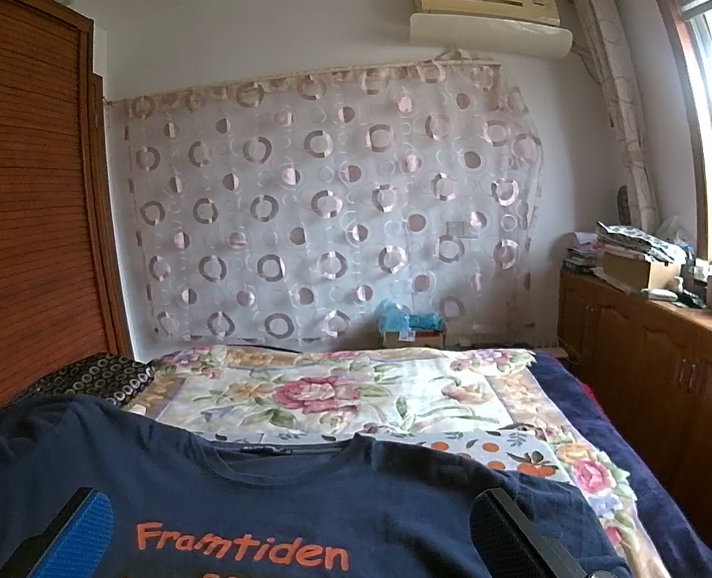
closest to cam between pixel (18, 256) and pixel (157, 222)?
Answer: pixel (18, 256)
What depth does the camera see pixel (313, 31) at? (Unit: meters)
Answer: 2.01 m
What depth would a depth sensor at the camera report for pixel (137, 230)? (Unit: meters)
Answer: 2.17 m
Is pixel (630, 173) in excess of 3.5 m from the lens? True or false?
Answer: false
Say which is more distant from the camera: pixel (635, 518) or pixel (594, 95).
Answer: pixel (594, 95)
